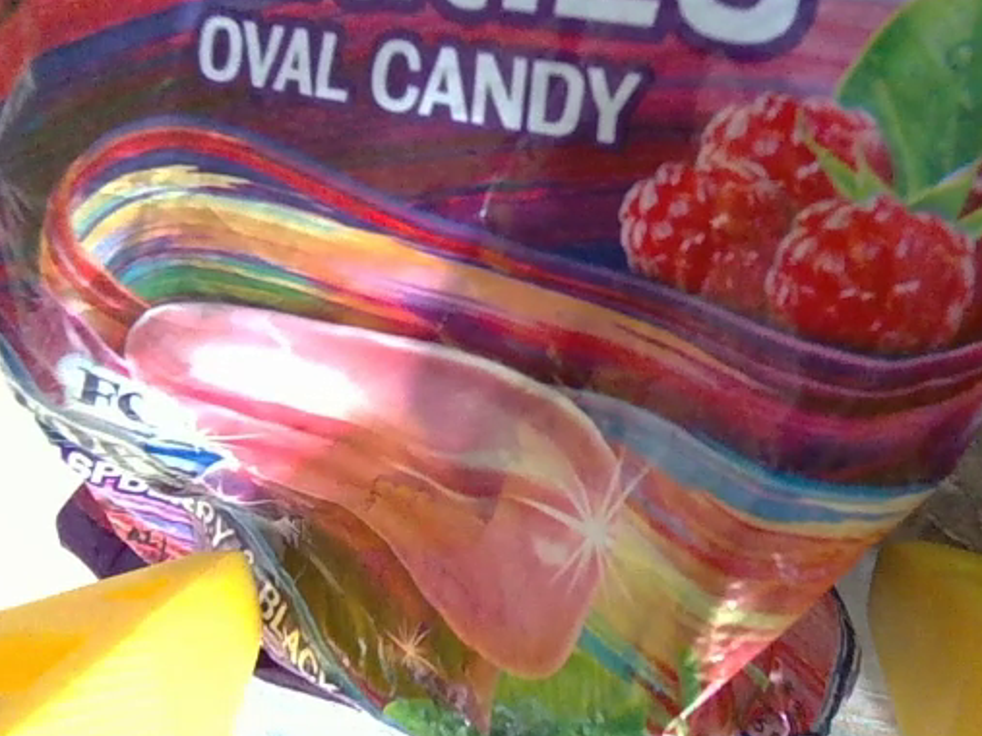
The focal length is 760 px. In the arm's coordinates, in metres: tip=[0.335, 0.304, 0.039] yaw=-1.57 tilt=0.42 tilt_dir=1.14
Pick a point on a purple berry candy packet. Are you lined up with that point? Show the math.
Purple berry candy packet: pixel (516, 217)
Where the gripper would land: (565, 583)
Error right in the picture ≈ 0.008 m (measured in the arm's xy plane; from this camera angle, the point appears left of the landing spot)
Error up in the picture ≈ 0.050 m
Picture right, in the arm's axes = (cos(yaw), sin(yaw)) = (cos(-1.57), sin(-1.57)) = (0.001, -1.000)
Picture up, in the arm's axes = (-sin(yaw), cos(yaw)) = (1.000, 0.001)
Move = error right · picture right + error up · picture up = 0.008 · (0.001, -1.000) + 0.050 · (1.000, 0.001) = (0.050, -0.008) m
New position = tip + move = (0.335, 0.304) + (0.050, -0.008) = (0.385, 0.296) m
Length of the move = √(0.050² + (-0.008)²) = 0.051 m
Lined up (within 0.02 m)? 0.051 ≥ 0.02, so no
